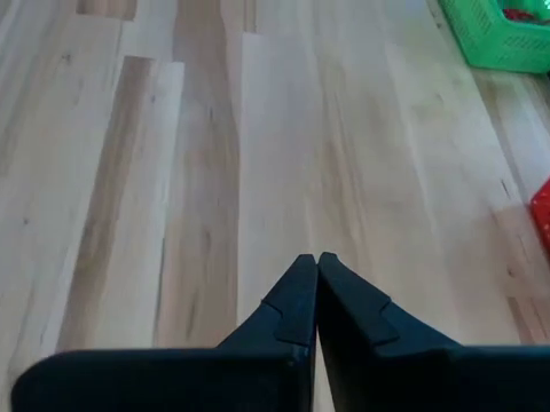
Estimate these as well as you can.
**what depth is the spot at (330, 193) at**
25.5cm.

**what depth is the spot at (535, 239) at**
26.9cm.

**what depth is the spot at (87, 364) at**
3.4cm.

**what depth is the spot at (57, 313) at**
19.0cm.

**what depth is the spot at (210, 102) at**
27.4cm.

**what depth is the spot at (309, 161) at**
26.5cm.

